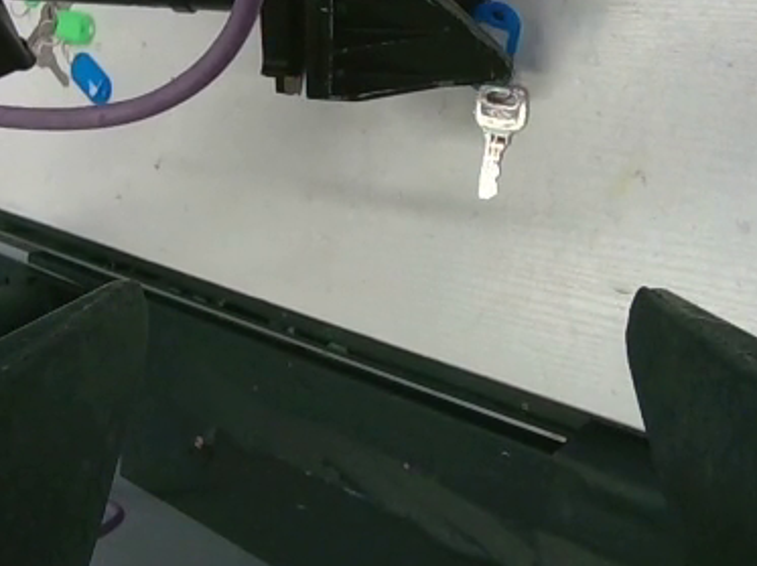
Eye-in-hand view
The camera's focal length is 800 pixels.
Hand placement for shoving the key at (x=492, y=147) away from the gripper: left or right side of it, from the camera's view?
left
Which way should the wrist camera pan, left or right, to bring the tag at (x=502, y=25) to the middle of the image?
right
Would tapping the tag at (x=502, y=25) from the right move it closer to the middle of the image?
yes
